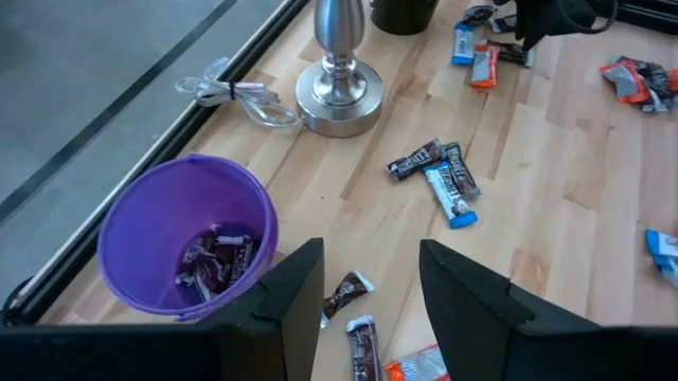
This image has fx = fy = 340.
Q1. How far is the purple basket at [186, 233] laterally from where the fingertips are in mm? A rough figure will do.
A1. left 191

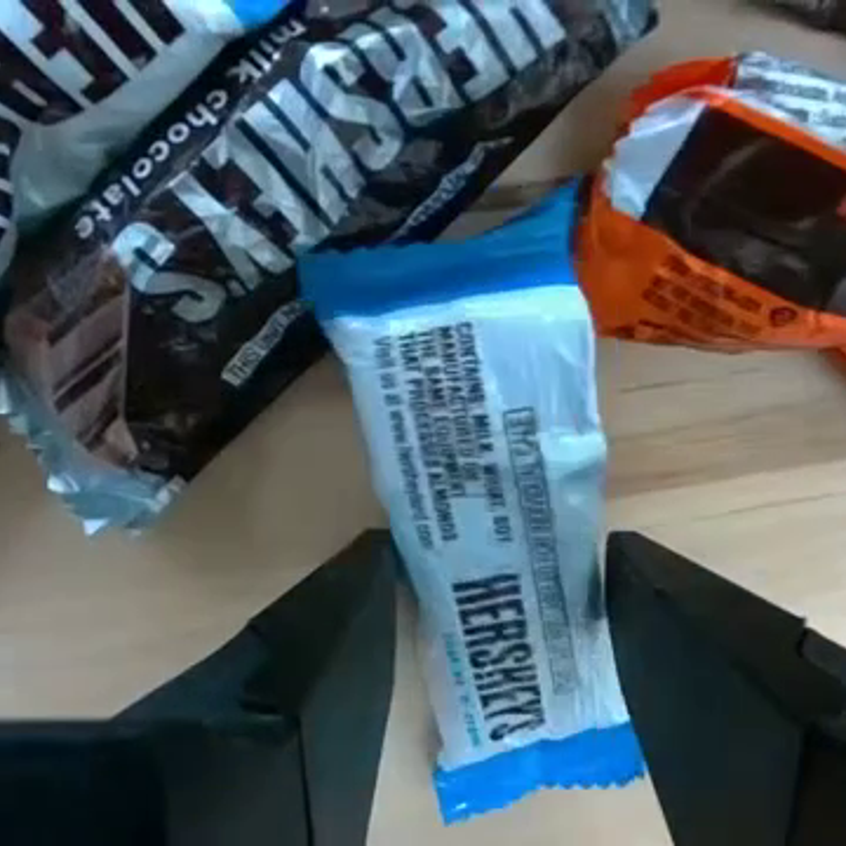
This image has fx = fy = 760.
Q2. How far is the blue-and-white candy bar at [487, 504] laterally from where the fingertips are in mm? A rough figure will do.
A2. left 4

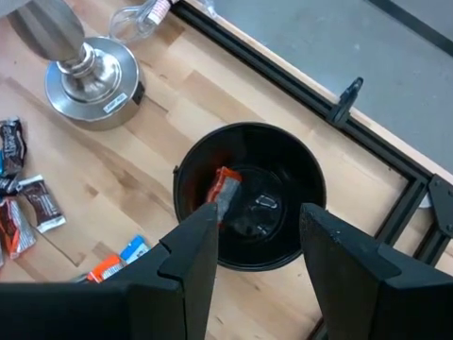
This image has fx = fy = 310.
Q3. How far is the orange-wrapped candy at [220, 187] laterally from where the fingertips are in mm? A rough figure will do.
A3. left 35

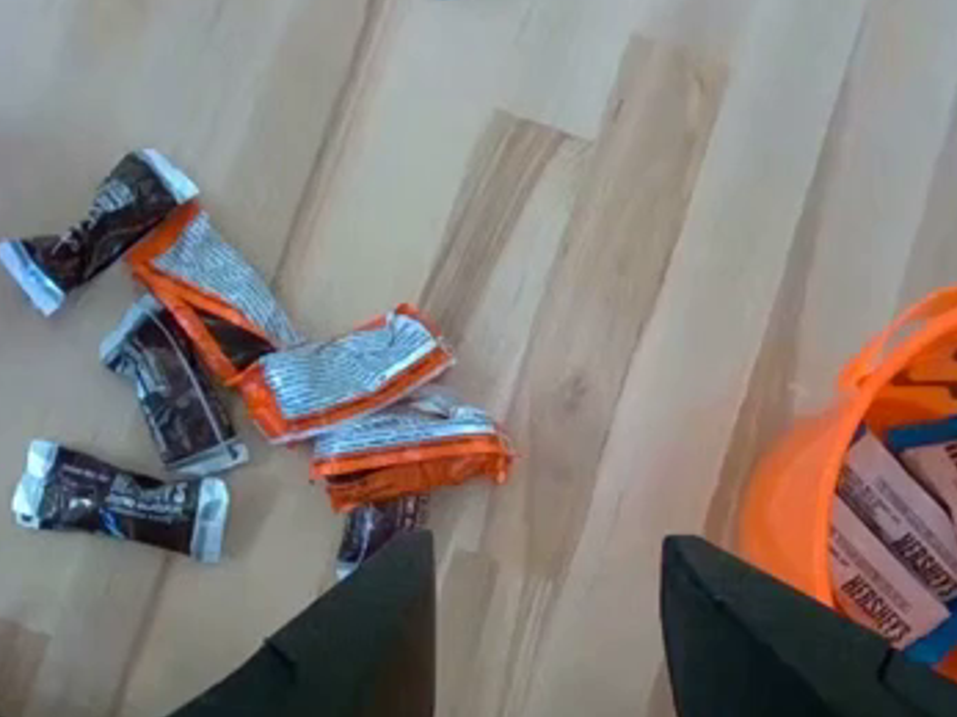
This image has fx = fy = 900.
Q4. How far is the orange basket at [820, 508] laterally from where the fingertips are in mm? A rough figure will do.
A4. right 79

